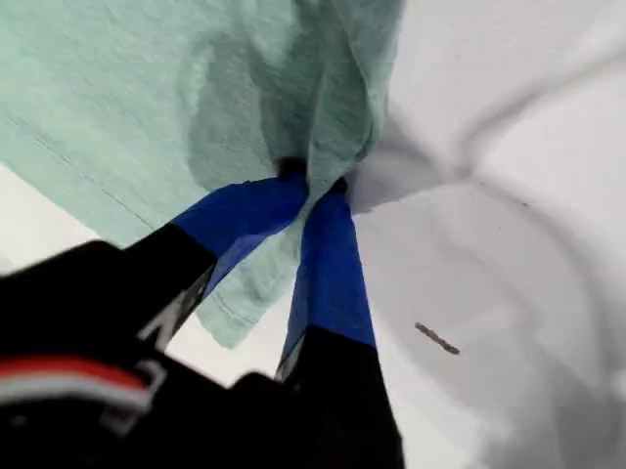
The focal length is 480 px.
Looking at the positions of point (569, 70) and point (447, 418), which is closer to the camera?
point (569, 70)

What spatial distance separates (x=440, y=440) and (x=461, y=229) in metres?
0.120

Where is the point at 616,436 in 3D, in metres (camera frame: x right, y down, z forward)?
(0.119, 0.078, 0.187)

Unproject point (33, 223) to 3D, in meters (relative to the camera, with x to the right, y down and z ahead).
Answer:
(-0.168, -0.007, 0.295)

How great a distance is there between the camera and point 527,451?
0.211 meters

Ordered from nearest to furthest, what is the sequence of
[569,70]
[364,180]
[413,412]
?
[569,70] < [364,180] < [413,412]

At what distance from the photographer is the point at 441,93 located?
142 mm

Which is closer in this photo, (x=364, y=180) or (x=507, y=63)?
(x=507, y=63)

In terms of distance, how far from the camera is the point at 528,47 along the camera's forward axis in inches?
4.96

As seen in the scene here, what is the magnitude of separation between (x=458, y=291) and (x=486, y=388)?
5.1cm

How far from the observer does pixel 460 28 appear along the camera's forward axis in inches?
5.11

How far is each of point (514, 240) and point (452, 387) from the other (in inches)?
3.25

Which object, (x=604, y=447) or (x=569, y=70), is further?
(x=604, y=447)

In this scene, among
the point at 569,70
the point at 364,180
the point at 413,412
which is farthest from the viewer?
the point at 413,412

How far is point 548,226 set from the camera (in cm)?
15.2

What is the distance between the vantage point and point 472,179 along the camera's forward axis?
15.4 centimetres

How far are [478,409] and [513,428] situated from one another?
1.5 cm

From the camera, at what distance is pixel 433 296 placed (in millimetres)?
188

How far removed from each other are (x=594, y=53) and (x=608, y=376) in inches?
4.58

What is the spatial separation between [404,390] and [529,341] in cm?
6.5

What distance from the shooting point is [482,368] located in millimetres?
198

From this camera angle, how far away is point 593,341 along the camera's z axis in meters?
0.169

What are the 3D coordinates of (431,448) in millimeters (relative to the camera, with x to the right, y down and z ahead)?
(60, 105, 237)
